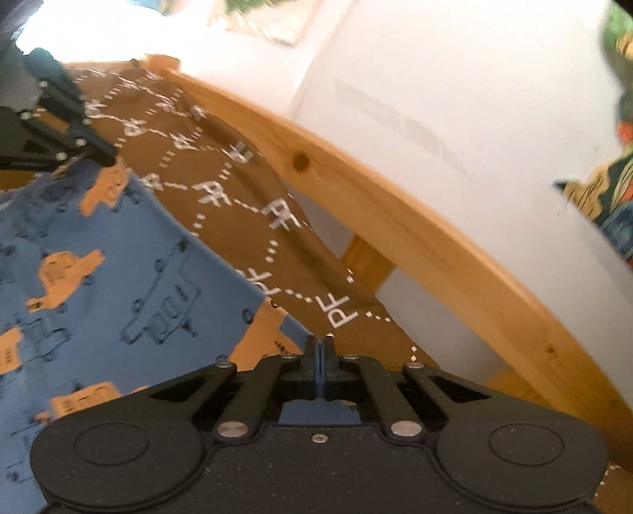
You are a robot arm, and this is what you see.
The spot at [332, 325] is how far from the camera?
From where the picture was taken, the spot at [332, 325] is about 25.2 centimeters away.

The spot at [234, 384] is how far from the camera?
From where the picture was taken, the spot at [234, 384] is about 8.2 centimeters away.

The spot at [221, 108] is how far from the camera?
From where the picture was taken, the spot at [221, 108] is about 35.5 centimeters away.

